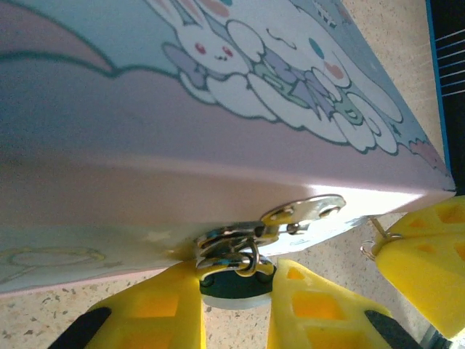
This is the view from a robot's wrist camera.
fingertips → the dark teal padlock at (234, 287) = 0.3 in
